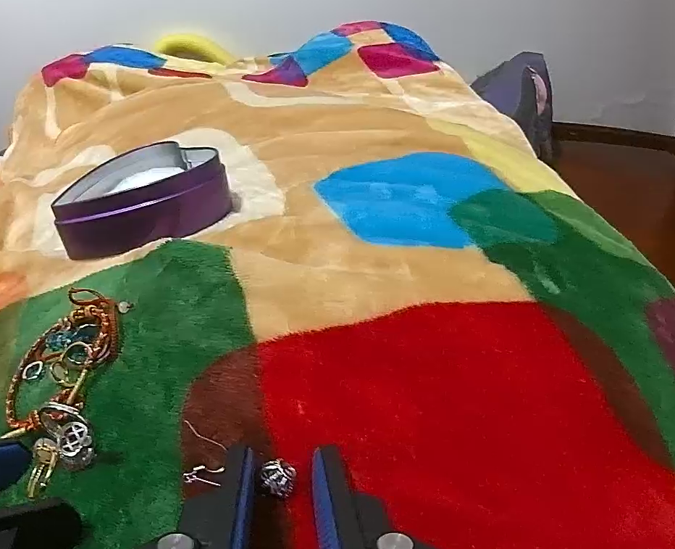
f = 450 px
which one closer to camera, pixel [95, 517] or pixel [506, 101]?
Pixel [95, 517]

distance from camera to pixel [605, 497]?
Around 9.9 cm

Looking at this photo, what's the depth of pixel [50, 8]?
Around 112.7 cm

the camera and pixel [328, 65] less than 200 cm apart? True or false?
True

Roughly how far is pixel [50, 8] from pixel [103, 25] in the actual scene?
Around 22.5 cm

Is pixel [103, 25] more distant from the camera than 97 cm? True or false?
True

